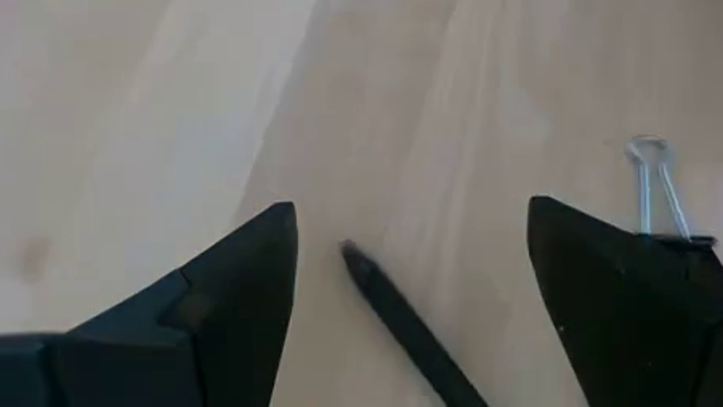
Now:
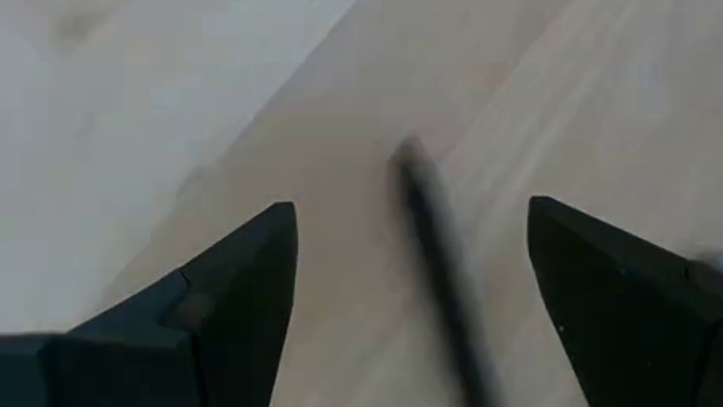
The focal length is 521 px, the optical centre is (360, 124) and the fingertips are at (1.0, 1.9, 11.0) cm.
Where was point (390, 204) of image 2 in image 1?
[349, 296]
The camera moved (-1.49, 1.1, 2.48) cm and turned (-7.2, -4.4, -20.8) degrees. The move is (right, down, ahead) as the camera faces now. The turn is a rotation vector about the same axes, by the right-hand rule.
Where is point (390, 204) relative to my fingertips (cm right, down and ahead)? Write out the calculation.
Match in image 1: (349, 296)
Lens distortion: small
Corrected for the turn = (349, 296) rotated by (7.2, 4.4, 20.8) degrees = (341, 220)
Shift in x = 341 - 390 = -49 px
Pixels from centre = 341 - 360 = -19 px
Depth = (focal length * move right - pixels from centre * move ahead) / shift = (521 * (-1.49) - (-19) * 2.48) / (-49) = (-776.29 - (-47.12)) / (-49) = -729.17 / (-49) = 14.9 cm
Right of the camera = (x - centre x) * depth / focal length = (390 - 360) * 14.9 / 521 = 0.9 cm
Down from the camera = (y - centre y) * depth / focal length = (204 - 124) * 14.9 / 521 = 2.3 cm
From the fingertips = (right, down, depth) - fingertips = (0.9, 2.3, 14.9) - (1.0, 1.9, 11.0) = (-0.1, 0.4, 3.9) cm
If I closed now, would that point be between the fingertips? no
